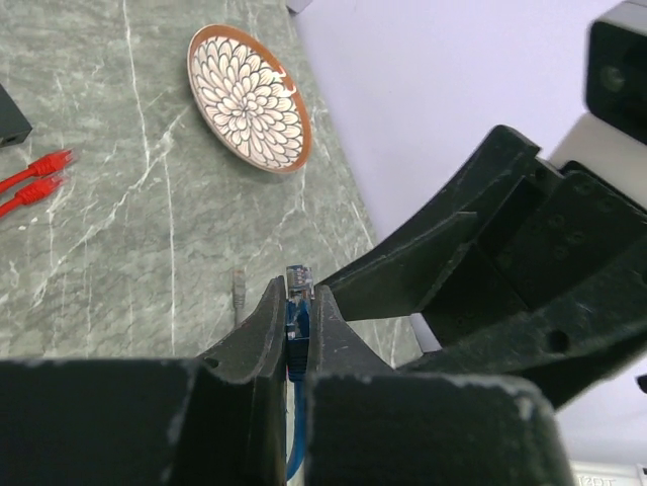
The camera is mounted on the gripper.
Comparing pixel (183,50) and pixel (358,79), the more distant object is pixel (358,79).
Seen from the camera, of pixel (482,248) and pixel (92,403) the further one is pixel (482,248).
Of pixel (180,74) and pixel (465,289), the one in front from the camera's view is pixel (465,289).
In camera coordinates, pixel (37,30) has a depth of 35cm.
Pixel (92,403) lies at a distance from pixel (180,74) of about 51cm.
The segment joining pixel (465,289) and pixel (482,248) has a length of 2cm.
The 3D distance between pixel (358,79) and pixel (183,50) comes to 35cm.
